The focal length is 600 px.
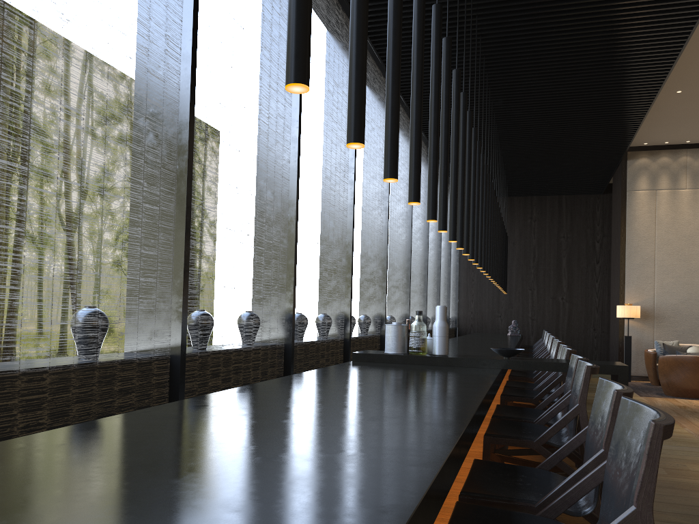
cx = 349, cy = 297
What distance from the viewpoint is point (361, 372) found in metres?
3.44

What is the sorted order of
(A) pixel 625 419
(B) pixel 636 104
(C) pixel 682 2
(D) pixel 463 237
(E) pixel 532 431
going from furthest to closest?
1. (B) pixel 636 104
2. (C) pixel 682 2
3. (D) pixel 463 237
4. (E) pixel 532 431
5. (A) pixel 625 419

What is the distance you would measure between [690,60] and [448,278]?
6.70 m

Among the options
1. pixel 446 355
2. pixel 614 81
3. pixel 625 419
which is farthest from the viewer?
pixel 614 81

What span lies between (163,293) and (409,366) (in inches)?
65.4

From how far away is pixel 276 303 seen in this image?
440 centimetres

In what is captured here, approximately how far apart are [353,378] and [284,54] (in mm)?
2638

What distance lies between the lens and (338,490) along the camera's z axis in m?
1.12

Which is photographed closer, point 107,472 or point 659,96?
point 107,472

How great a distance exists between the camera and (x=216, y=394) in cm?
236

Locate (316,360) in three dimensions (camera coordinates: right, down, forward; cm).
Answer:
(-29, 54, 523)

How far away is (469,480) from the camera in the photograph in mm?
2038

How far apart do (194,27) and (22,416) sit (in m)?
2.12

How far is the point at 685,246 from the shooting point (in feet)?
34.6

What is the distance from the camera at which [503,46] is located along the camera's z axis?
21.3ft

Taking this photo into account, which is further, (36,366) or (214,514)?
(36,366)

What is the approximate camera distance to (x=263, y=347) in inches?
165

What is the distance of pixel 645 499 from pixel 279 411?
3.69 feet

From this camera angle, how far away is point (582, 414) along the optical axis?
108 inches

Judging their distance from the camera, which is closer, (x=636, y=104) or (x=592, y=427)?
(x=592, y=427)

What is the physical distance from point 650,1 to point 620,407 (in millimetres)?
5297

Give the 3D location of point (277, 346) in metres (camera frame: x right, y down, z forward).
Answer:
(-0.53, 0.36, 4.43)

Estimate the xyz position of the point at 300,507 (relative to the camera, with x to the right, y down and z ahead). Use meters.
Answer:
(-0.08, 0.35, 1.01)
